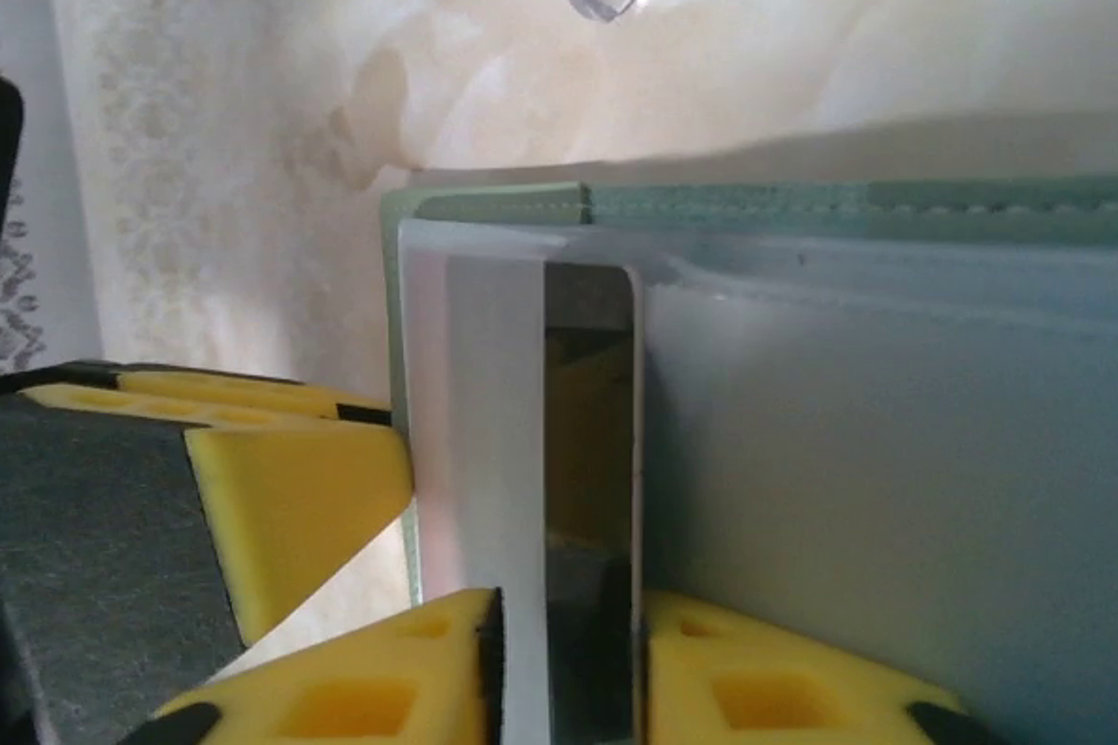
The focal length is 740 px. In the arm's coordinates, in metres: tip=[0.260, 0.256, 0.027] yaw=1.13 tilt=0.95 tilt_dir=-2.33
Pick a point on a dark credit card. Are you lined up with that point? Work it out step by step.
Dark credit card: pixel (591, 508)
Where the gripper would land if it went straight down: (567, 626)
Gap right in the picture ≈ 0.006 m
Gap up in the picture ≈ 0.018 m
Picture right, in the arm's axes = (cos(yaw), sin(yaw)) = (cos(1.13), sin(1.13)) = (0.427, 0.904)
Picture up, in the arm's axes = (-sin(yaw), cos(yaw)) = (-0.904, 0.427)
Move = gap right × picture right + gap up × picture up = 0.006 × (0.427, 0.904) + 0.018 × (-0.904, 0.427) = (-0.014, 0.013) m
New position = tip + move = (0.260, 0.256) + (-0.014, 0.013) = (0.246, 0.269) m
Length of the move = √((-0.014)² + 0.013²) = 0.019 m
Lined up (within 0.02 m)? 0.019 < 0.02, so yes
